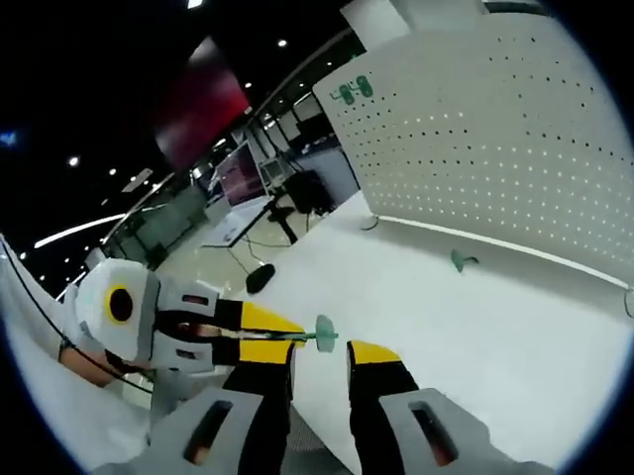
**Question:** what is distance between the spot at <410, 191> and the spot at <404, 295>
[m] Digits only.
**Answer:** 0.212

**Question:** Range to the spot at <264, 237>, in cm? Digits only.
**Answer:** 302.6

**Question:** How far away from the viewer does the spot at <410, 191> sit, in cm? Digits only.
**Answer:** 39.3

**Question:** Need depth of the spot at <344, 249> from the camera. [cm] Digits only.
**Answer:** 50.1

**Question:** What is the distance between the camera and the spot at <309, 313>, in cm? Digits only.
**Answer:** 38.6

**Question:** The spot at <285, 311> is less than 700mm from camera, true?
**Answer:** yes

